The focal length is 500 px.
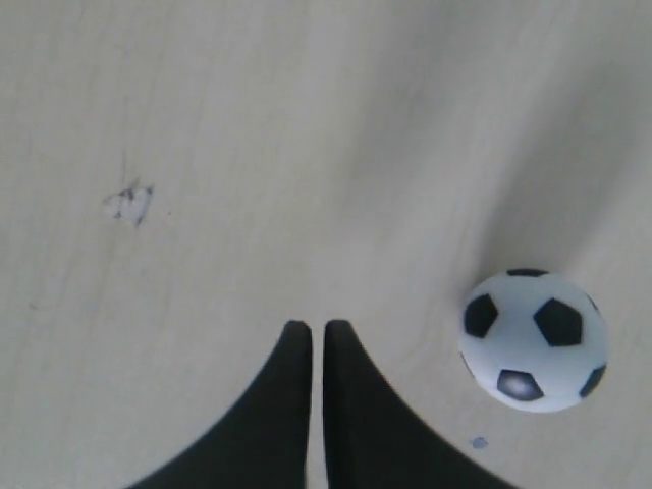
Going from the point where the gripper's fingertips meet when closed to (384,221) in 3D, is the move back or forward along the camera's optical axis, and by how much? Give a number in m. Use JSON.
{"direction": "forward", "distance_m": 0.019}

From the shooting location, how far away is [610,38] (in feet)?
0.449

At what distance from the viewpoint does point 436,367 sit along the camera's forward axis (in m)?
0.151

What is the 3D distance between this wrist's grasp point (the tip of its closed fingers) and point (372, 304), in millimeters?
29

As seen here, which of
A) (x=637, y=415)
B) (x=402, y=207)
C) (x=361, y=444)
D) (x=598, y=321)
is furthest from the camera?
(x=637, y=415)

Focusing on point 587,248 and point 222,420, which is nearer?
point 222,420

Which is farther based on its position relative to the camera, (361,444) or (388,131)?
(388,131)

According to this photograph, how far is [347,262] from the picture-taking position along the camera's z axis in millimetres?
141

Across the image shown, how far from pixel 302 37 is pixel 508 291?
8.1 centimetres

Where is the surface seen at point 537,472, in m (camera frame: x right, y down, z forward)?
(0.069, 0.081, 0.165)

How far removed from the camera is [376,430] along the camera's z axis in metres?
0.073

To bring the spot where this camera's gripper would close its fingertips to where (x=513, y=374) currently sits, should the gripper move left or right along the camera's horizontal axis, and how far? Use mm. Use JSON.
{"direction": "right", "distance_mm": 44}

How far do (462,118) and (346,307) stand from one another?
61 millimetres

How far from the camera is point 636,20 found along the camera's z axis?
0.137 m

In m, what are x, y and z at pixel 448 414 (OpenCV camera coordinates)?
(0.038, 0.059, 0.155)

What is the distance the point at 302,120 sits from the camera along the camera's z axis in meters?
0.131

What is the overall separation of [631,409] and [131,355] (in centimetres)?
15.6

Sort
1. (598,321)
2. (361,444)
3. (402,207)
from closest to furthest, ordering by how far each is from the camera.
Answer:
(361,444) < (598,321) < (402,207)

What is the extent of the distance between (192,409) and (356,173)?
8.1 cm

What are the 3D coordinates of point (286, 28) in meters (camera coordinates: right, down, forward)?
(-0.009, -0.049, 0.125)

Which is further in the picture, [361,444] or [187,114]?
[187,114]

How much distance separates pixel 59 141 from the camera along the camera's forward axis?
0.124 m

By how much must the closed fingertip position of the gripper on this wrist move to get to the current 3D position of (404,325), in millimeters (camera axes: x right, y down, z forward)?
(24, -2, 27)

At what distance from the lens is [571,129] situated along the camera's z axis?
0.462 feet

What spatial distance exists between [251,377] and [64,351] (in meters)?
0.050

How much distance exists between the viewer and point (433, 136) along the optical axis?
5.35 inches

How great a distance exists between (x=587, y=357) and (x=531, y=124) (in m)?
0.062
